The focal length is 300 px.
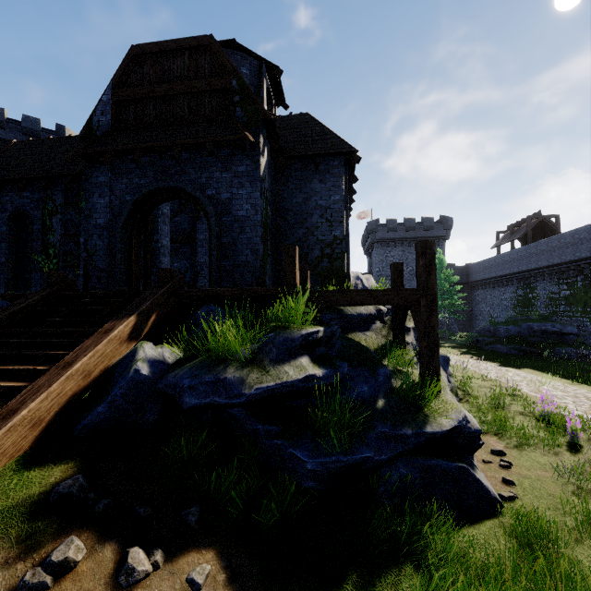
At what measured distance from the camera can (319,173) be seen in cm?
1252

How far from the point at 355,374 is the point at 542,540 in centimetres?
346

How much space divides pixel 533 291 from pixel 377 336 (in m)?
30.2

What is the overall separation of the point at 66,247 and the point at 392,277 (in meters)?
14.7

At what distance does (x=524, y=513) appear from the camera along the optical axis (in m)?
5.08

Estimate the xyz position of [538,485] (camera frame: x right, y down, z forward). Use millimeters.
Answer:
(4854, 3785, 5895)

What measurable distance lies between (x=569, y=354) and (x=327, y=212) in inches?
870

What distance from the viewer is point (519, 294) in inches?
1281

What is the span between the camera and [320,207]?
40.8 feet

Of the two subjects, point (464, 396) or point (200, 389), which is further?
point (464, 396)

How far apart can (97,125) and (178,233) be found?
8.85 m

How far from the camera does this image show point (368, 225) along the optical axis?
43.8 metres

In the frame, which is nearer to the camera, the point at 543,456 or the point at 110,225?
the point at 543,456

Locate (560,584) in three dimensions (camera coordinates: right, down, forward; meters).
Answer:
(3.38, 3.69, 3.77)

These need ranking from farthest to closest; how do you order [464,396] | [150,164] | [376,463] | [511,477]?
1. [464,396]
2. [150,164]
3. [511,477]
4. [376,463]

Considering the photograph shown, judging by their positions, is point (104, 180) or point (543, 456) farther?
point (104, 180)

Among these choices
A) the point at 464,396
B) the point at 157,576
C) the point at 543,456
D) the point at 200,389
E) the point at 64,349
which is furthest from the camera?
the point at 464,396

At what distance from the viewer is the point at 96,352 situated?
4.77 meters

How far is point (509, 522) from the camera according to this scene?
4887 mm

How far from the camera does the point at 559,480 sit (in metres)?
6.04

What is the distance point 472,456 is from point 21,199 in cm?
2051

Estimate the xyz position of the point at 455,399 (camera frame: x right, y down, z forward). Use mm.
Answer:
(5892, 3820, 10867)

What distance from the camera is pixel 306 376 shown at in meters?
4.73
